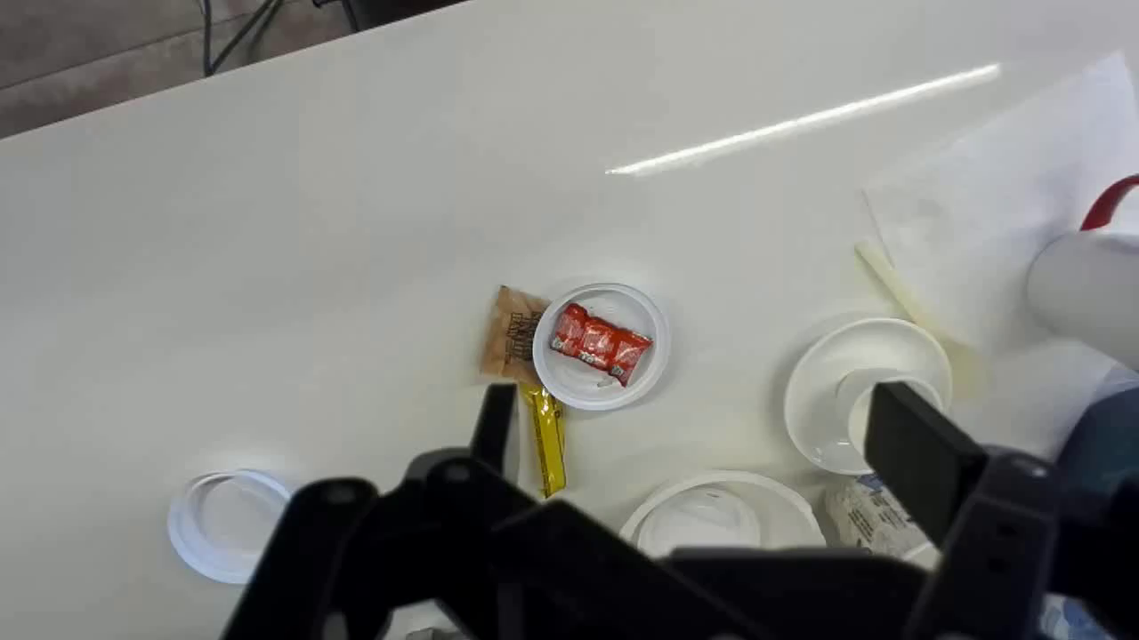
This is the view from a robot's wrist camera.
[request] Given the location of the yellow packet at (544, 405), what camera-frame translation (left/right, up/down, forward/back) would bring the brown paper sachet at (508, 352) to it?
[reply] right 2.4 centimeters, down 3.7 centimeters, forward 1.0 centimeters
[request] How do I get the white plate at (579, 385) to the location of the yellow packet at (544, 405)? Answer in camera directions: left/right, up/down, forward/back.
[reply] left 2.5 centimeters, down 1.4 centimeters, back 0.1 centimeters
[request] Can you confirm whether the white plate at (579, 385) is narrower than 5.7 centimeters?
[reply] no
